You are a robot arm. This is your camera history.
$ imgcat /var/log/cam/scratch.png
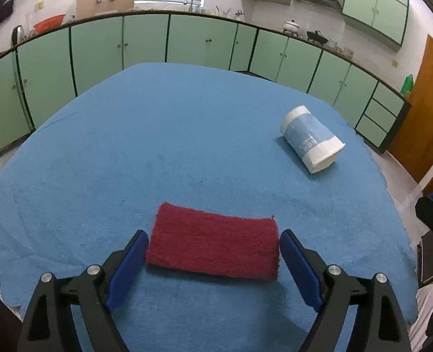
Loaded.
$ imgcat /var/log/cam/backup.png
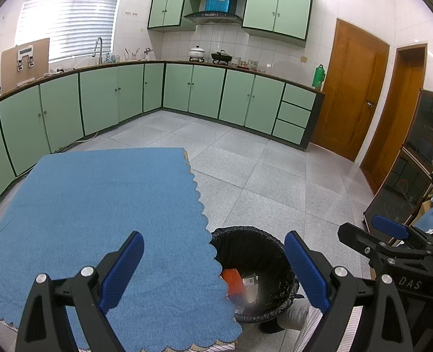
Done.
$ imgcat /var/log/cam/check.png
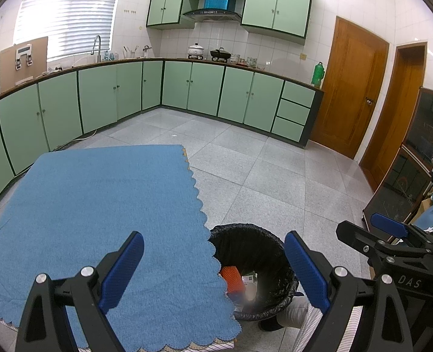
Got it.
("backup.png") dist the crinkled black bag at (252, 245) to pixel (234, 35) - 2810 mm
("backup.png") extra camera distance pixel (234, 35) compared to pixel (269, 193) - 843 mm
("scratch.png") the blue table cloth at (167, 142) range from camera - 190 mm
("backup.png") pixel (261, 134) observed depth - 2264 mm
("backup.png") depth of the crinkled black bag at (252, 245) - 647 mm
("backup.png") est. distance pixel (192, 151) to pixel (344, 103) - 2217 mm
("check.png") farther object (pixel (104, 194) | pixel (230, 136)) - Pixel (230, 136)
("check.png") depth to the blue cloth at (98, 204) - 340 mm
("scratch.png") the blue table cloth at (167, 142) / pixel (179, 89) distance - 164 mm
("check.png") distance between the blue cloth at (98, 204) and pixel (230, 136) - 1826 mm
